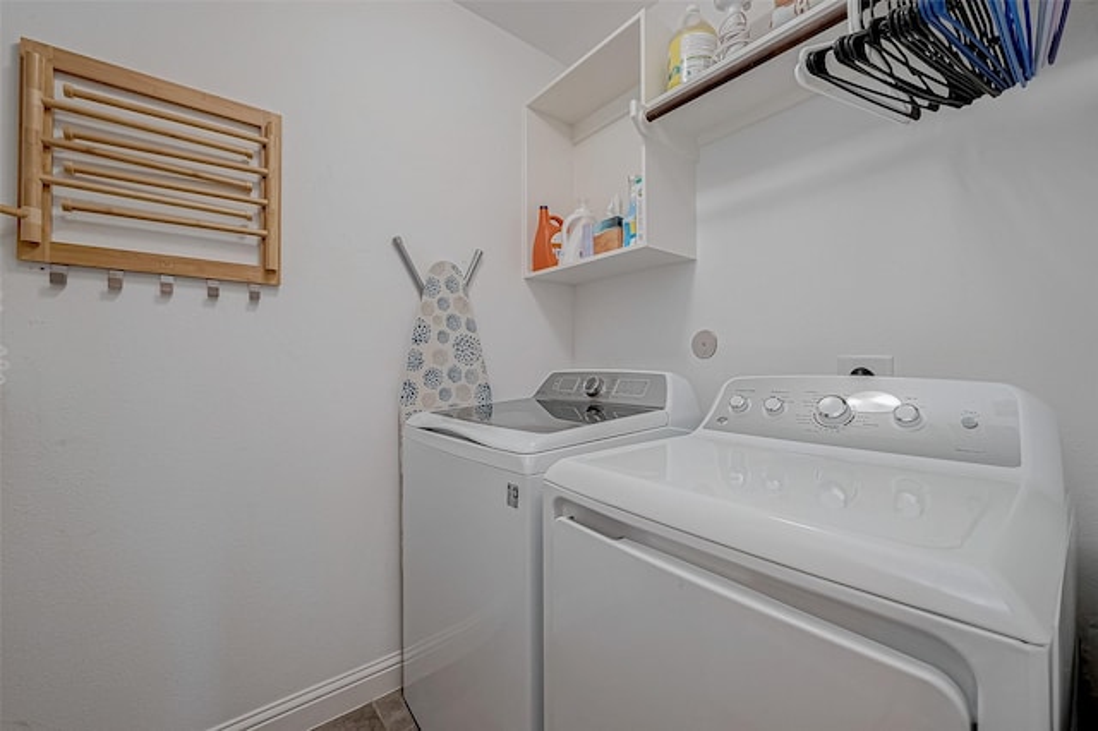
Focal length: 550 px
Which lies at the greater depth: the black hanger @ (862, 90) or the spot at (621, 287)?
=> The spot at (621, 287).
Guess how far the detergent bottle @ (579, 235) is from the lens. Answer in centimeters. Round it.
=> 181 centimeters.
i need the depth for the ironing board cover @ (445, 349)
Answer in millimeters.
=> 1697 millimeters.
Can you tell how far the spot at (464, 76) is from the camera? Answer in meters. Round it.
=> 1.80 meters.
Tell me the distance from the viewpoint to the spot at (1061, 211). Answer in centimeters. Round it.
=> 107 centimeters.
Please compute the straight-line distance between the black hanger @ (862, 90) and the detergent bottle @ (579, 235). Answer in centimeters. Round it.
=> 91 centimeters.
